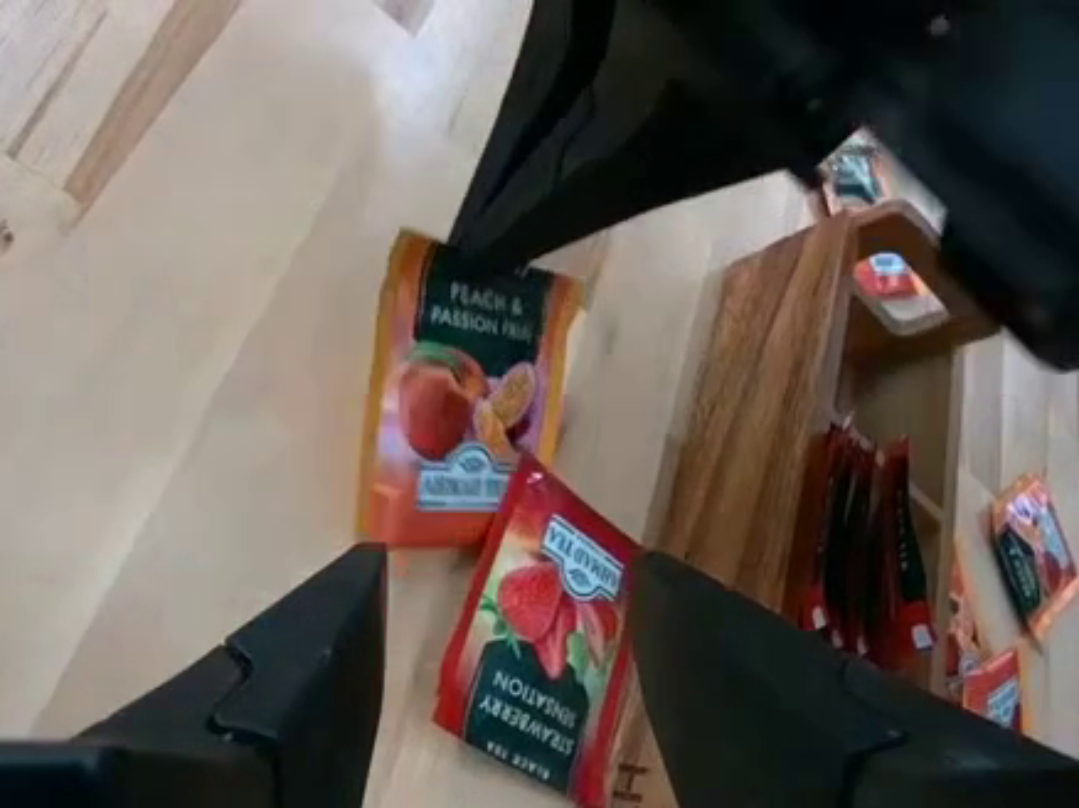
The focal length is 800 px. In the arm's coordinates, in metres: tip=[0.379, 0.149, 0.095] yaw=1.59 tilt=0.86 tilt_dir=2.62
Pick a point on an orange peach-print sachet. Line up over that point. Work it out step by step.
Orange peach-print sachet: at (454, 390)
Where the gripper would land: (297, 655)
Error right in the image ≈ 0.034 m
Error up in the image ≈ 0.070 m
Image right, in the arm's axes = (cos(yaw), sin(yaw)) = (cos(1.59), sin(1.59)) = (-0.019, 1.000)
Image up, in the arm's axes = (-sin(yaw), cos(yaw)) = (-1.000, -0.019)
Move = error right × image right + error up × image up = 0.034 × (-0.019, 1.000) + 0.070 × (-1.000, -0.019) = (-0.071, 0.033) m
New position = tip + move = (0.379, 0.149) + (-0.071, 0.033) = (0.308, 0.182) m
Length of the move = √((-0.071)² + 0.033²) = 0.078 m
Lined up before the move (within 0.02 m)? 0.078 ≥ 0.02, so no
